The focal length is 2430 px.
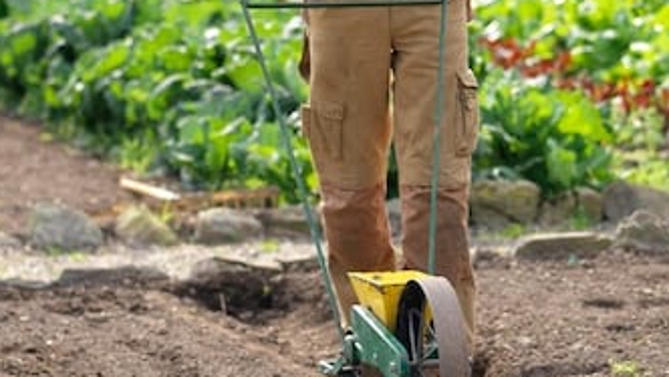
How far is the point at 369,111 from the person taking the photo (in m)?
6.41

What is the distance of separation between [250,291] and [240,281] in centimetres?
6

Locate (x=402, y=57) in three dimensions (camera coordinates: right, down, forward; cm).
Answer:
(18, -34, 634)

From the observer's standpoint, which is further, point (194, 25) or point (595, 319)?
point (194, 25)

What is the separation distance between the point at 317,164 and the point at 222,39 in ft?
15.5

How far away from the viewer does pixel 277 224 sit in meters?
9.13

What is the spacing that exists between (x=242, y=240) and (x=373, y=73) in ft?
9.12

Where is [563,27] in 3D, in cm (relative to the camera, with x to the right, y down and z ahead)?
(115, -81, 1213)

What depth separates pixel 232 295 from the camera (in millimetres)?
8063

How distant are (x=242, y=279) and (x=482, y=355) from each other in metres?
1.57

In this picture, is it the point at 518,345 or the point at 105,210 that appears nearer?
the point at 518,345

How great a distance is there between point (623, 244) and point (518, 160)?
43.4 inches

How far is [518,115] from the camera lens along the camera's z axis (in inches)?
371

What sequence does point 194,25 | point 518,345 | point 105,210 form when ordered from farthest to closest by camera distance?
point 194,25
point 105,210
point 518,345

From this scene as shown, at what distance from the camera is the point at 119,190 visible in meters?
10.3

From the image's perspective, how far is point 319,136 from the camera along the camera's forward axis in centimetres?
645

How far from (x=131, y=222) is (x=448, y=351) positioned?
3.75 meters

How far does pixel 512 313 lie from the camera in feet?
23.5

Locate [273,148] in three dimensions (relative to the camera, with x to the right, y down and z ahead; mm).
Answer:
(-243, -160, 9660)

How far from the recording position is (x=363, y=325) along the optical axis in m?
6.06

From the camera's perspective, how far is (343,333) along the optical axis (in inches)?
250

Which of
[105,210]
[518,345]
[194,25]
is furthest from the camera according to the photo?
[194,25]
